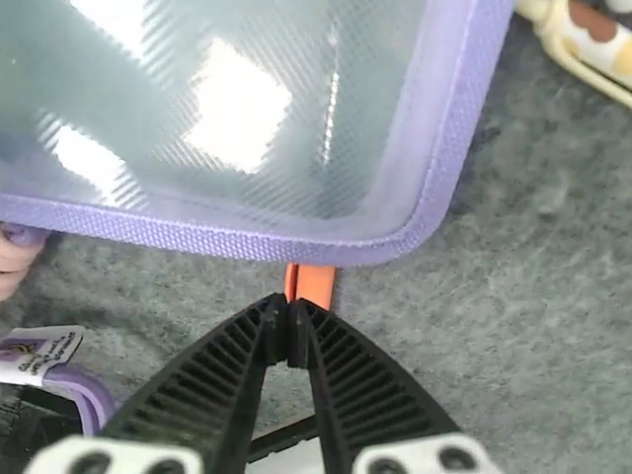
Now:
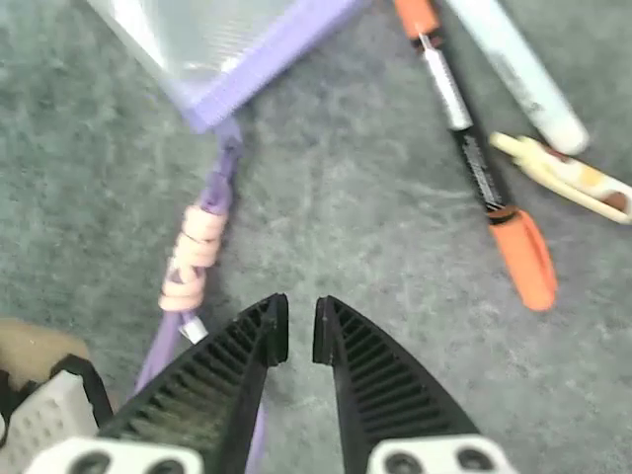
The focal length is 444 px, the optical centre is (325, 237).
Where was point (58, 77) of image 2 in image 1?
out of view
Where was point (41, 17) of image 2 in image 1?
out of view
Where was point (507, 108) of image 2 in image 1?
out of view
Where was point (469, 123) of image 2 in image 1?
out of view
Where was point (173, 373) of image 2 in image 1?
on the gripper
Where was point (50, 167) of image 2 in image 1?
out of view
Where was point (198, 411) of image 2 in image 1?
on the gripper
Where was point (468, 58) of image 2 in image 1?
out of view
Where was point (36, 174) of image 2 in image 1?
out of view
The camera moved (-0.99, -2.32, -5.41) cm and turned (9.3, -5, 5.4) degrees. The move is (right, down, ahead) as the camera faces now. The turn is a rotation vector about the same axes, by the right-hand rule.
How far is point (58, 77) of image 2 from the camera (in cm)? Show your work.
Match in image 1: out of view, so can't triangulate
Depth by eye ≈ 17.4 cm
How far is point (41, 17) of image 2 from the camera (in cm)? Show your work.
Match in image 1: out of view, so can't triangulate
Depth by eye ≈ 16.8 cm
